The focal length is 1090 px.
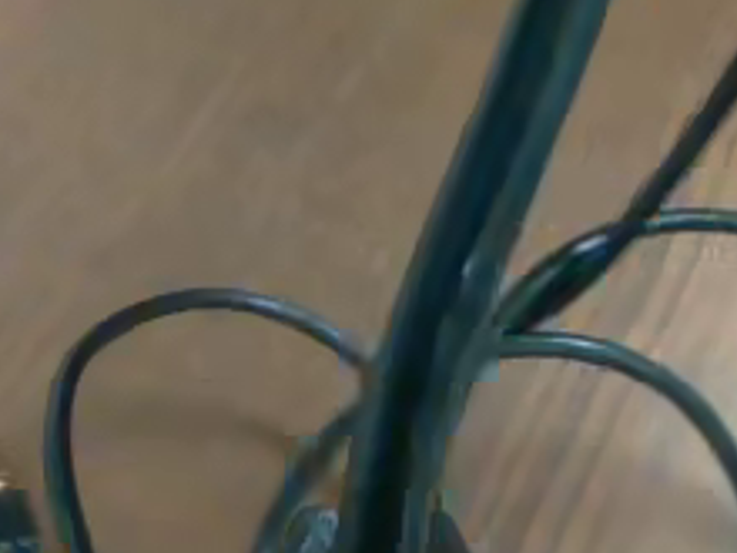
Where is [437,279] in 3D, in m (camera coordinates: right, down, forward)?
(0.005, 0.000, 0.073)

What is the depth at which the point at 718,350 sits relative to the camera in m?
0.342

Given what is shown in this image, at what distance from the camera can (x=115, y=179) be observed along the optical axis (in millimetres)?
384

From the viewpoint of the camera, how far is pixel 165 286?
1.186 feet

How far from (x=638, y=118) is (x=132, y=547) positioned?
0.740 feet

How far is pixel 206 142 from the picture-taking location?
39.2 centimetres

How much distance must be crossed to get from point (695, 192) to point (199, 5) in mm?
205

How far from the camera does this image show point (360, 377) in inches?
13.45

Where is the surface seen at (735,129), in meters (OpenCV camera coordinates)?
(0.133, -0.054, 0.388)

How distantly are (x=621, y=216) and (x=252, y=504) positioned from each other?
6.11 inches

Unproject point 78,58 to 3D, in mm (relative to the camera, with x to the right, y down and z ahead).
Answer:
(-111, -84, 415)

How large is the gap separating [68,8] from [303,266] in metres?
0.157

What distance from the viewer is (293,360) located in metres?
0.346

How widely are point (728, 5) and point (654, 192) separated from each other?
0.106 meters

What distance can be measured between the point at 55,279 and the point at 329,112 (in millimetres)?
114

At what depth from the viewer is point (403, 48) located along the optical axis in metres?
0.413

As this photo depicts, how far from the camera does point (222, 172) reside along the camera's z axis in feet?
1.262

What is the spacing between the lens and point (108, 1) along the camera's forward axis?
16.96 inches
